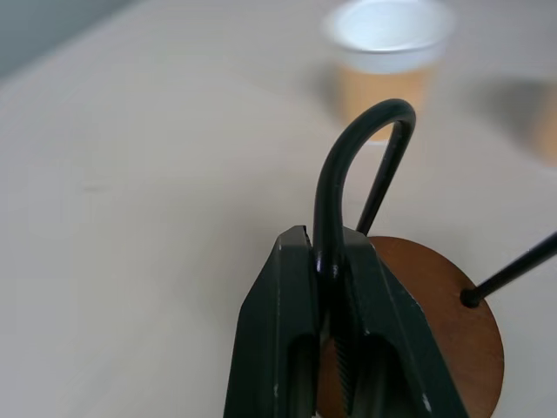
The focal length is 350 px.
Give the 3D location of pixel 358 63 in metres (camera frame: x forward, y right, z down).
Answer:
(0.223, 0.052, -0.096)

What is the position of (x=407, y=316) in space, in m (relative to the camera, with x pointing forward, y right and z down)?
(0.062, 0.023, 0.019)

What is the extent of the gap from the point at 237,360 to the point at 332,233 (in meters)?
0.032

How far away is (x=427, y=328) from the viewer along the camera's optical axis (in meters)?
0.061

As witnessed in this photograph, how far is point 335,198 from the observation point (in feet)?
0.253

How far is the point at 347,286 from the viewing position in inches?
2.60

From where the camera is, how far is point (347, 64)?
0.751ft

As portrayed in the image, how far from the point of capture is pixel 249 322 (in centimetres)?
6.3

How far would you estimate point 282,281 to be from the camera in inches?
2.62

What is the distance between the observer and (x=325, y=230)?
0.075 m

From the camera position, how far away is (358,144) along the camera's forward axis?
8.2cm

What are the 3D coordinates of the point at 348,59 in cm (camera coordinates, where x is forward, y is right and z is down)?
(22.6, 4.6, -10.0)

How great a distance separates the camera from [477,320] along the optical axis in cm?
11.7
